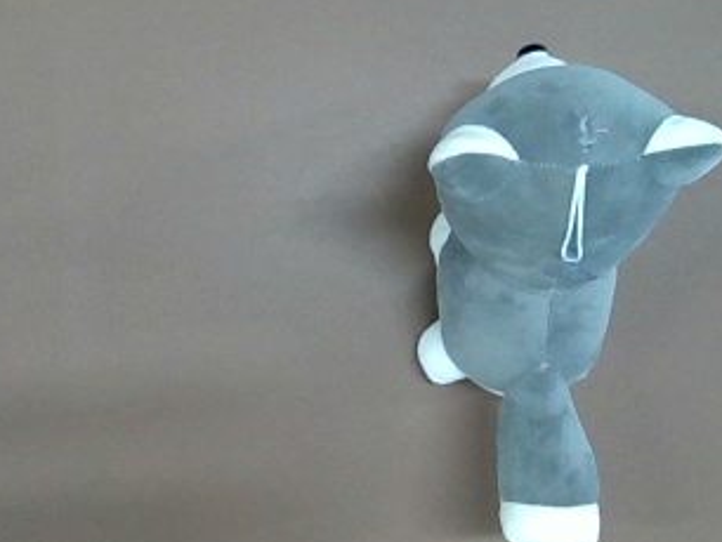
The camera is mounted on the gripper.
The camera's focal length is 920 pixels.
> Can you tell me whether the spot at pixel [135, 159] or the spot at pixel [621, 220] is closer to the camera?
the spot at pixel [621, 220]
> How much further from the lens than the spot at pixel [541, 168] is the spot at pixel [248, 397]?
147 mm
> What's the distance from my viewpoint to the spot at pixel [121, 55]?
573 mm
> In this image, is the spot at pixel [562, 415] over 750 mm away from the camera?
no
